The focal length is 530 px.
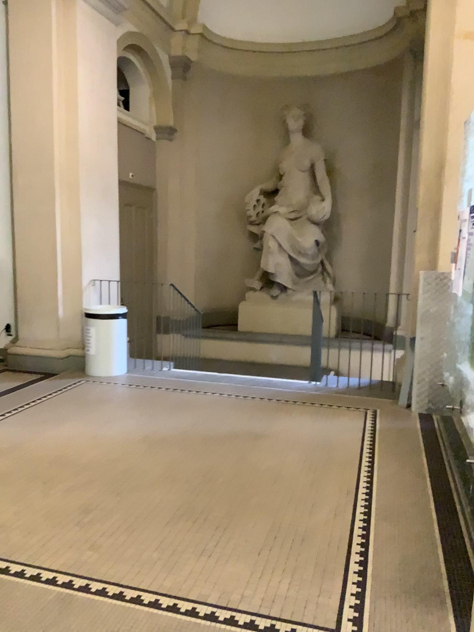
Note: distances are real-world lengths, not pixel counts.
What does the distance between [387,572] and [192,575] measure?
0.87 m

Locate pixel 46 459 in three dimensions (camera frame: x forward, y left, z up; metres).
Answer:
(3.47, 1.25, -0.95)

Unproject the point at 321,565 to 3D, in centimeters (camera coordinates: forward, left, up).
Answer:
(239, -38, -114)

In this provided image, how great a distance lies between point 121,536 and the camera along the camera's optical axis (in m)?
2.61

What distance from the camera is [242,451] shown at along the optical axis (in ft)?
12.1

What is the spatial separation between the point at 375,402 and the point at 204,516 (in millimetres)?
2607

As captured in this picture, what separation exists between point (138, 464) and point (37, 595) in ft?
4.23

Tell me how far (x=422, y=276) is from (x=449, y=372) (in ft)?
2.89

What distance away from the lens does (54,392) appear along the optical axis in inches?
190

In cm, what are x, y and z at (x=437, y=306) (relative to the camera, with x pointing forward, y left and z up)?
(462, -174, 7)

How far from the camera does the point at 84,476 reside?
10.6 feet

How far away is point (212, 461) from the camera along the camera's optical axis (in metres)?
3.51

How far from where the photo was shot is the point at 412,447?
3826 millimetres

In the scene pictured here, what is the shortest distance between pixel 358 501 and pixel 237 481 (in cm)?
72

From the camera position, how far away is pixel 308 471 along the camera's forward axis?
3395 mm

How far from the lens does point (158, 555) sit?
2.44m

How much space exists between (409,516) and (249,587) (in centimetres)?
107

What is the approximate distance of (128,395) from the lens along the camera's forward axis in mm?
4930
